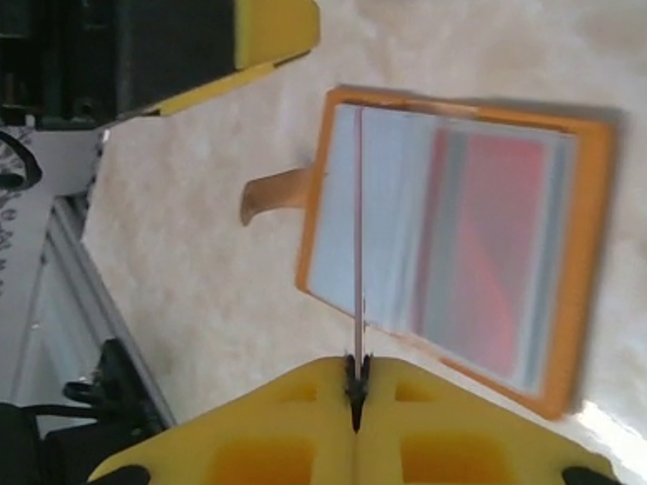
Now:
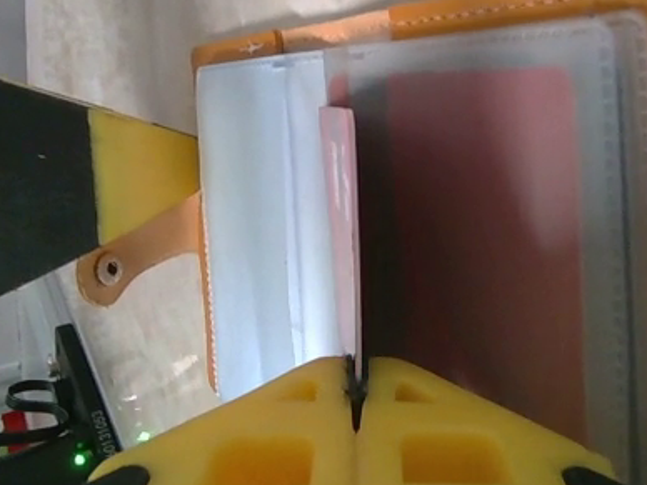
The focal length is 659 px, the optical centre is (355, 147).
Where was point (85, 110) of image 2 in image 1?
moved
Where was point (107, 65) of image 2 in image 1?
[220, 131]
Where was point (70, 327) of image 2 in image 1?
[116, 341]
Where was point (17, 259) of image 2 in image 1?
moved
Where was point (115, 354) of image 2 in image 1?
[179, 345]
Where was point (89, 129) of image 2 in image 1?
moved
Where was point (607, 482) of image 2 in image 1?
on the gripper
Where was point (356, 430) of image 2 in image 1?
on the gripper
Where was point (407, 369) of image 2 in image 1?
on the gripper
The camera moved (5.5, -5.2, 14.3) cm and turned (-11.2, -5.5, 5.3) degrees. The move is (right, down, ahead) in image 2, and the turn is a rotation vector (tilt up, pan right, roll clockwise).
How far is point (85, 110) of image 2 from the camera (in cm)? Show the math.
In image 1: it moved, so can't triangulate
Estimated depth ≈ 16.4 cm
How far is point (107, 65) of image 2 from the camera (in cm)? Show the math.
In image 1: (220, 131)
Lens distortion: small
With the camera's turn undone = (220, 131) rotated by (11.2, 5.5, -5.3) degrees = (276, 11)
Shift in x = 276 - 107 = 169 px
Pixels from centre = 276 - 355 = -79 px
Depth = (focal length * move right - pixels from centre * move ahead) / shift = (659 * 5.5 - (-79) * 14.3) / 169 = (3624.5 - (-1129.7)) / 169 = 4754.2 / 169 = 28.1 cm
